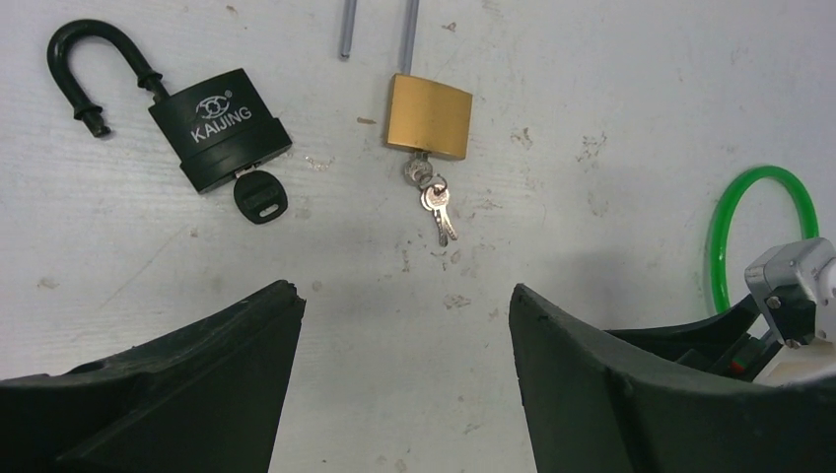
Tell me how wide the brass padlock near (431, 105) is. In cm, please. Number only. 5.5
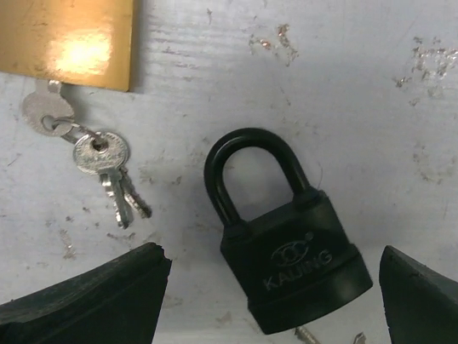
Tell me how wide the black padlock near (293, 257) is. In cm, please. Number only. 5.1
